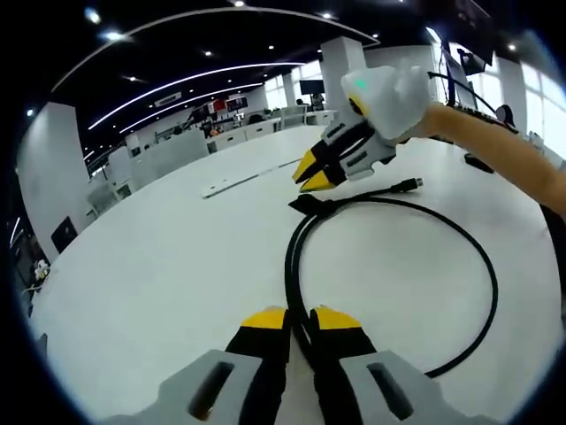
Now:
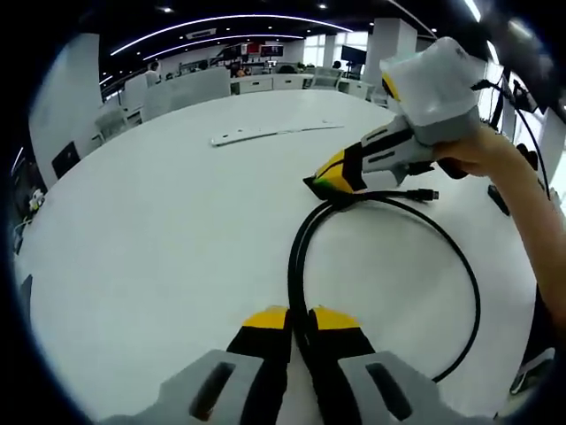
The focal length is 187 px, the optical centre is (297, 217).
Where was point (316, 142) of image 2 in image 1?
[278, 171]
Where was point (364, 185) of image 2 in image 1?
moved
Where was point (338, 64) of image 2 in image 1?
[300, 101]
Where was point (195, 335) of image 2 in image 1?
[178, 335]
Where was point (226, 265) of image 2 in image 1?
[203, 277]
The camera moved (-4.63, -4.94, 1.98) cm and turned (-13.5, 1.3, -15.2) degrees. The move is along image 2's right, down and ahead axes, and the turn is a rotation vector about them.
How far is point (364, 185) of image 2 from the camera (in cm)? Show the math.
Match in image 1: it moved, so can't triangulate
Depth ≈ 17.5 cm
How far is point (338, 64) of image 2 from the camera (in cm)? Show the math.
Match in image 1: (300, 101)
Lens distortion: too large to triangulate
Depth ≈ 373.4 cm
